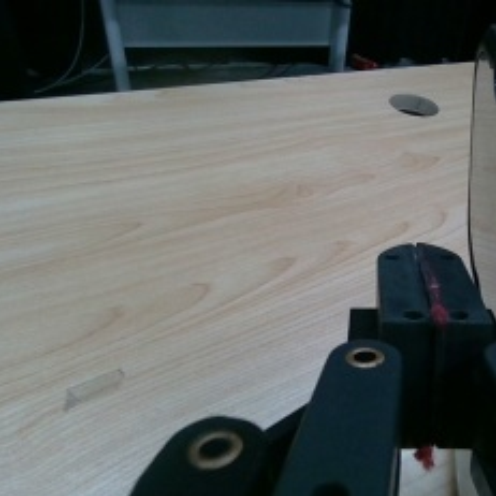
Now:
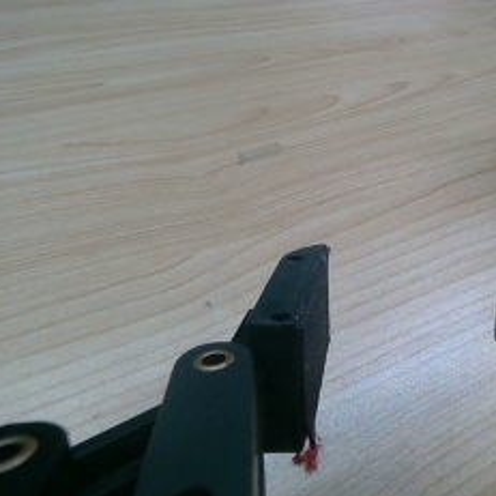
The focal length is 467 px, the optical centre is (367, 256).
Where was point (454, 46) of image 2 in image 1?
[356, 197]
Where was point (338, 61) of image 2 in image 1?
[221, 226]
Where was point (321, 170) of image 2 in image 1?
[165, 414]
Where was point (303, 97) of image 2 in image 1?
[169, 288]
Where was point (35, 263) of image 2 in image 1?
out of view
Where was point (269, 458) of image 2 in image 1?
out of view
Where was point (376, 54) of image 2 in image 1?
[267, 214]
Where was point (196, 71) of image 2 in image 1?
[48, 249]
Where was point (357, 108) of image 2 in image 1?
[229, 303]
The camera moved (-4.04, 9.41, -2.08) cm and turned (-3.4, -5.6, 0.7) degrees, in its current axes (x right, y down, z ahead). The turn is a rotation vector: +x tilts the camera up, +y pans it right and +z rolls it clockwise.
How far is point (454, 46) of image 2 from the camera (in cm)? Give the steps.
Match in image 1: (356, 197)
Lens distortion: small
Corrected for the turn = (356, 197) rotated by (3.4, 5.6, -0.7) degrees = (401, 168)
Disparity in y = 168 - 46 = 122 px
Pixels from centre = 168 - 256 = -88 px
Depth = (focal length * move down - pixels from centre * move ahead) / disparity = (467 * 9.41 - (-88) * (-2.08)) / 122 = (4394.47 - 183.04) / 122 = 4211.43 / 122 = 34.5 cm
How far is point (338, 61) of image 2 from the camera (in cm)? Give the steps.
Match in image 1: (221, 226)
Lens distortion: small
Corrected for the turn = (221, 226) rotated by (3.4, 5.6, -0.7) degrees = (269, 201)
Disparity in y = 201 - 61 = 140 px
Pixels from centre = 201 - 256 = -55 px
Depth = (focal length * move down - pixels from centre * move ahead) / disparity = (467 * 9.41 - (-55) * (-2.08)) / 140 = (4394.47 - 114.4) / 140 = 4280.07 / 140 = 30.6 cm
